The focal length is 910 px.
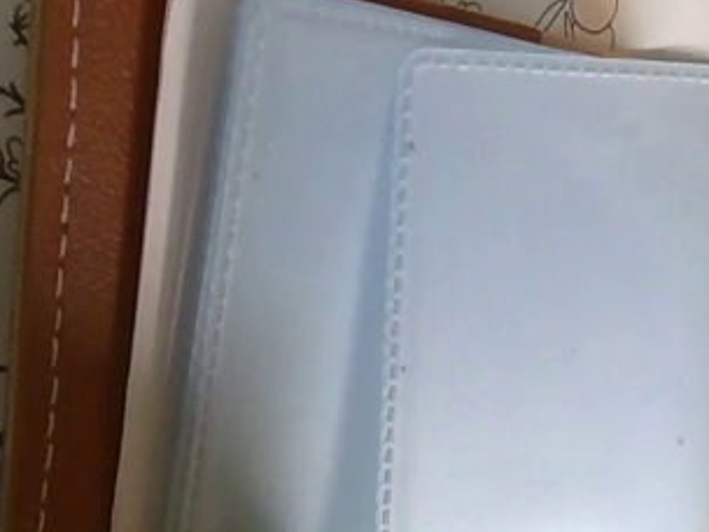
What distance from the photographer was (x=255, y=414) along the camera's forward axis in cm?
8.6

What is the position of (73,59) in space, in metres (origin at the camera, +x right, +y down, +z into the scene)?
(-0.024, -0.018, 0.077)

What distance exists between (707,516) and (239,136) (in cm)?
8.9

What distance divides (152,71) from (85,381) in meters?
0.028

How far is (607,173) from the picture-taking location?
10.9 centimetres

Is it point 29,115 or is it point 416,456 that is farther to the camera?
point 416,456

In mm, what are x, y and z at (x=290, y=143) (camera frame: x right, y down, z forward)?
(-6, -11, 85)

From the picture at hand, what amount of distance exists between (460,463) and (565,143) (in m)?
0.038

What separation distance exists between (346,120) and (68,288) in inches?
1.22

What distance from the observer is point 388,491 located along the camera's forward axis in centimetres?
9.7

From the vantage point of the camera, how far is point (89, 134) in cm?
7.7

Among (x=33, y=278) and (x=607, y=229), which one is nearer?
(x=33, y=278)

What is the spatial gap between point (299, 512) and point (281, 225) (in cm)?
2.9

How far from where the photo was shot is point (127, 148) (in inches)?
3.11

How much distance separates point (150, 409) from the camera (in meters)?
0.081

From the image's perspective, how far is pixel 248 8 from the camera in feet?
0.269

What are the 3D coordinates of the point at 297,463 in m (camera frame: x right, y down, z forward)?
(-0.006, 0.020, 0.089)

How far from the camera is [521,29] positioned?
0.363ft

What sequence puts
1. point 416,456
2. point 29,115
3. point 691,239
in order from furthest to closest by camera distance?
point 691,239 → point 416,456 → point 29,115

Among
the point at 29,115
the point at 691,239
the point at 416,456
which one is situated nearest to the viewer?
the point at 29,115

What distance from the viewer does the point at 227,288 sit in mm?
83
